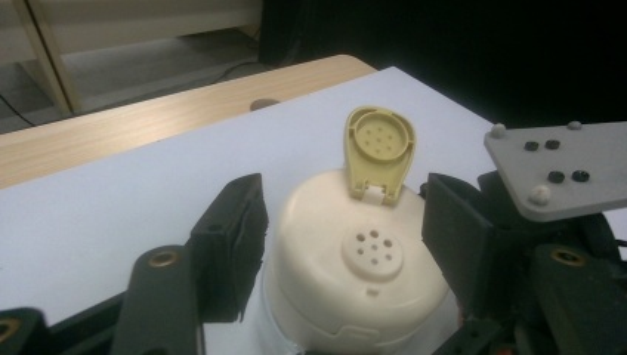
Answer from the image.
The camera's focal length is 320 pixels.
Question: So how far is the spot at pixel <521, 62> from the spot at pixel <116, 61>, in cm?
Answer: About 169.1 cm.

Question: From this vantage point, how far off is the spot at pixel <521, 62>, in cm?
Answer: About 59.0 cm.

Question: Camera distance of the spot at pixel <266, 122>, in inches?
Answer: About 14.6 in.

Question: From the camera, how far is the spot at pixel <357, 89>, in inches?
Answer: About 18.3 in.

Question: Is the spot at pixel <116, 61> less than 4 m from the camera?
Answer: Yep.

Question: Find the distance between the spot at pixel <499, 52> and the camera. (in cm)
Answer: About 61.6 cm.

